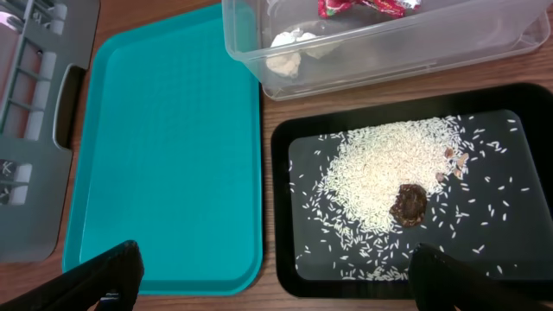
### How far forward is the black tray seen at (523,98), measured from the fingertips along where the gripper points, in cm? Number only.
19.8

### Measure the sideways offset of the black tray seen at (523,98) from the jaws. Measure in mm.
241 to the right

